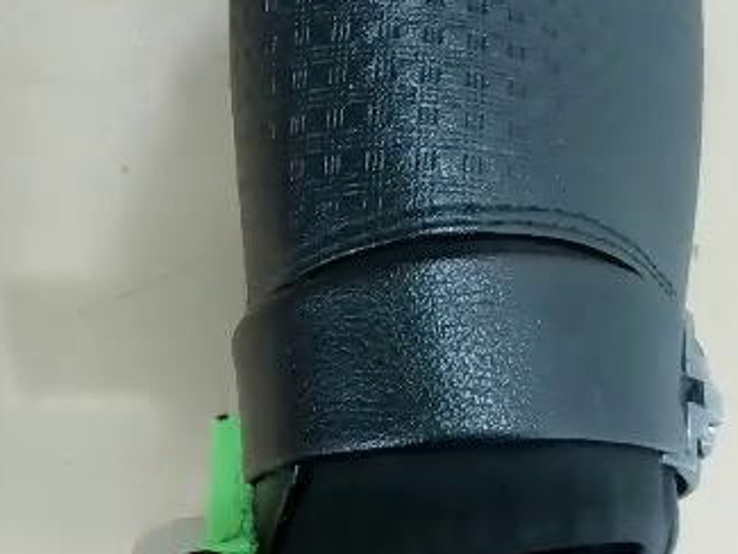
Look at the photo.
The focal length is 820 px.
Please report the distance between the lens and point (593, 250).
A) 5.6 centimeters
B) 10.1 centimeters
B)
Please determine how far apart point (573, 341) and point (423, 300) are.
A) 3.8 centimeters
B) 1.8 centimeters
B)
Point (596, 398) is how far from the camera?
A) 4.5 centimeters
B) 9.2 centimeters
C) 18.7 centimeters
B)
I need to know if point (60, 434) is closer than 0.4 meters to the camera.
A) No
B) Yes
B)
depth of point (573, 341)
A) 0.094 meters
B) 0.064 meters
A)
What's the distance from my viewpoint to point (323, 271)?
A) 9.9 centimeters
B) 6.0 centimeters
A)
